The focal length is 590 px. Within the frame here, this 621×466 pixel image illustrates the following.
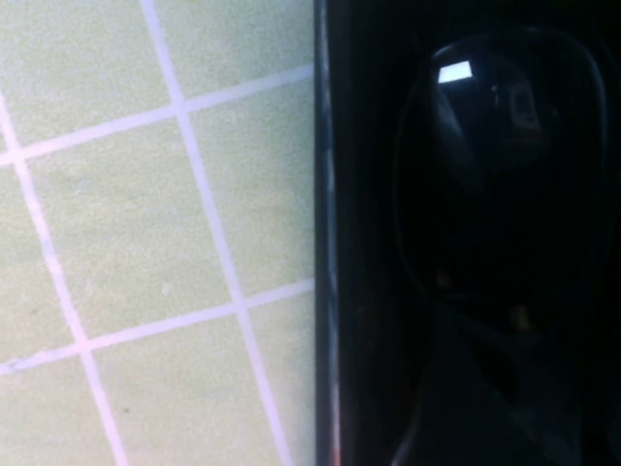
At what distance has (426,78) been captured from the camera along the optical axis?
0.119 meters

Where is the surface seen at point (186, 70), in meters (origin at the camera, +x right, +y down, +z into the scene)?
(-0.027, -0.039, 0.133)

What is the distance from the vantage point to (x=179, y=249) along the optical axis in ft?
0.455

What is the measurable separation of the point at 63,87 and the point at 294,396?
0.294 feet

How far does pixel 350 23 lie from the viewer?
124 mm

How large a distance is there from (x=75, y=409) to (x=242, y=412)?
0.134ft

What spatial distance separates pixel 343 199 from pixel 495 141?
3.2 cm

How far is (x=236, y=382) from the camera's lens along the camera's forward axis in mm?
144

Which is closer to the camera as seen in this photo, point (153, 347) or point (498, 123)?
point (498, 123)

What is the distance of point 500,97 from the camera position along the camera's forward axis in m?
0.118

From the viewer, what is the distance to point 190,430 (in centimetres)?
14.6

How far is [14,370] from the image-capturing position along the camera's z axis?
0.144m

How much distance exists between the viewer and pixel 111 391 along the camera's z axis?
0.474 feet

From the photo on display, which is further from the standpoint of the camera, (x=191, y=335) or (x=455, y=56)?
(x=191, y=335)

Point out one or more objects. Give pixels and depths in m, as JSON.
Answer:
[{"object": "glossy dark lens", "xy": [505, 126], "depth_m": 0.118}]

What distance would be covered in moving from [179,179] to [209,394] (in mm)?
53

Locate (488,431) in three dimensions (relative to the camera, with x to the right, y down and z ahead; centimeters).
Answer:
(2.2, 2.3, 7.3)
